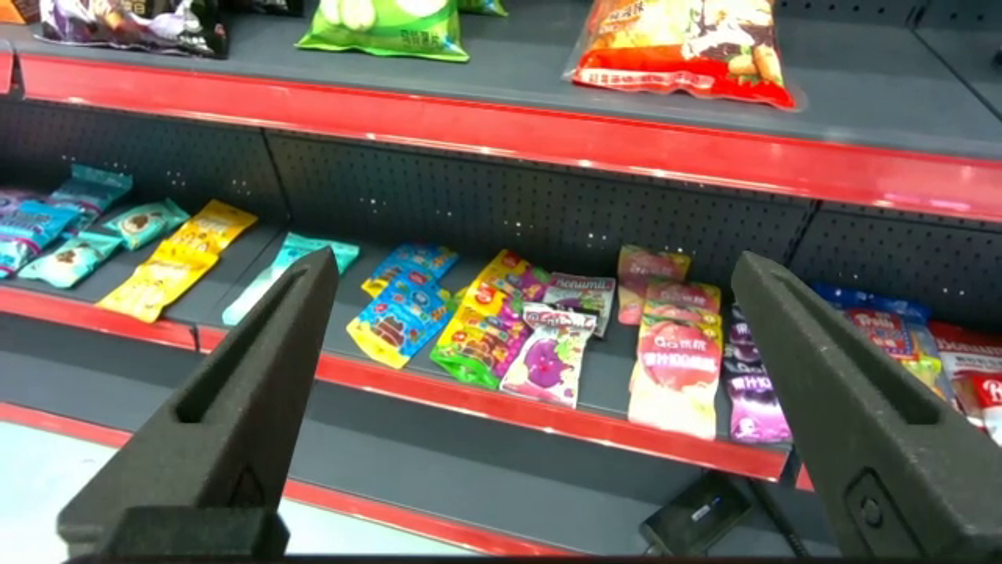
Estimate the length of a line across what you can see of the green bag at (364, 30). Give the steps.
Real size ~ 14.1 cm
Edges: (309, 30), (457, 30)
Size in pixels = 457 - 309 = 148 px
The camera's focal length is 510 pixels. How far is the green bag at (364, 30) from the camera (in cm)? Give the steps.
Depth = focal length * real size / size in pixels = 510 * 14.1 / 148 = 48.6 cm
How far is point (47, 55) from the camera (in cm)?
47.9
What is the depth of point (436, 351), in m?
0.69
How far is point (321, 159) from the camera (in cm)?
84.0
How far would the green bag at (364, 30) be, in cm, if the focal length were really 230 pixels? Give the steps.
Depth = focal length * real size / size in pixels = 230 * 14.1 / 148 = 21.9 cm
